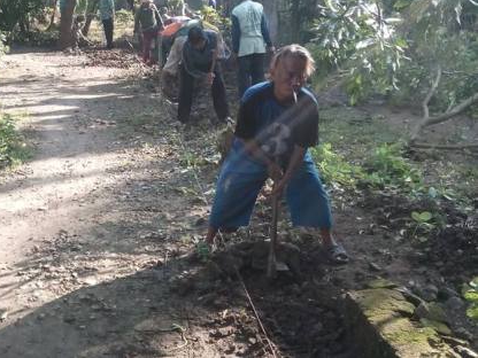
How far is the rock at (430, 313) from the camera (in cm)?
316.0
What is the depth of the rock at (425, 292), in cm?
389.5
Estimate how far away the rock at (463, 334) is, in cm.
330.1
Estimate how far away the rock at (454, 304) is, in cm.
377.5
